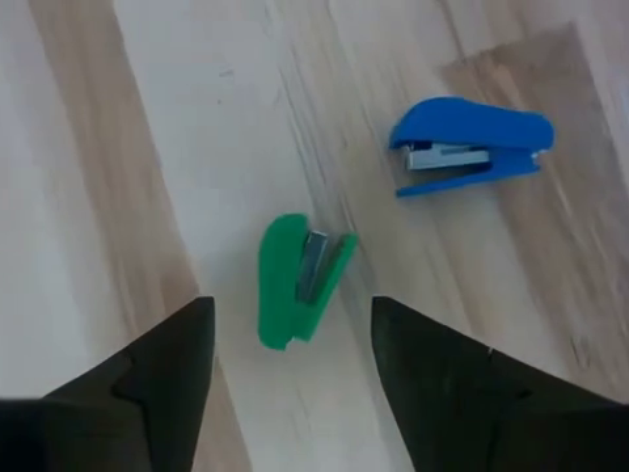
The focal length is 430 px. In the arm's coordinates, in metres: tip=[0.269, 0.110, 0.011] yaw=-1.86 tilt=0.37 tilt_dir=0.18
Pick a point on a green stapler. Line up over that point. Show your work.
Green stapler: pixel (302, 278)
Where the gripper would land: (299, 308)
Error right in the picture: about 0.000 m
Error up in the picture: about 0.008 m
Picture right, in the arm's axes = (cos(yaw), sin(yaw)) = (cos(-1.86), sin(-1.86)) = (-0.285, -0.958)
Picture up, in the arm's axes = (-sin(yaw), cos(yaw)) = (0.958, -0.285)
Move = error right * picture right + error up * picture up = 0.000 * (-0.285, -0.958) + 0.008 * (0.958, -0.285) = (0.008, -0.002) m
Target = tip + move = (0.269, 0.110) + (0.008, -0.002) = (0.277, 0.108) m
Distance to move = sqrt(0.008^2 + (-0.002)^2) = 0.008 m
Lined up before the move (within 0.02 m)? 0.008 < 0.02, so yes
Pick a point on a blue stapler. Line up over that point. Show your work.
Blue stapler: pixel (475, 144)
Where the gripper would land: (299, 308)
Error right in the picture: about 0.046 m
Error up in the picture: about 0.044 m
Picture right, in the arm's axes = (cos(yaw), sin(yaw)) = (cos(-1.86), sin(-1.86)) = (-0.285, -0.958)
Picture up, in the arm's axes = (-sin(yaw), cos(yaw)) = (0.958, -0.285)
Move = error right * picture right + error up * picture up = 0.046 * (-0.285, -0.958) + 0.044 * (0.958, -0.285) = (0.029, -0.057) m
Target = tip + move = (0.269, 0.110) + (0.029, -0.057) = (0.298, 0.053) m
Distance to move = sqrt(0.029^2 + (-0.057)^2) = 0.064 m
Lined up before the move (within 0.02 m)? 0.064 >= 0.02, so no
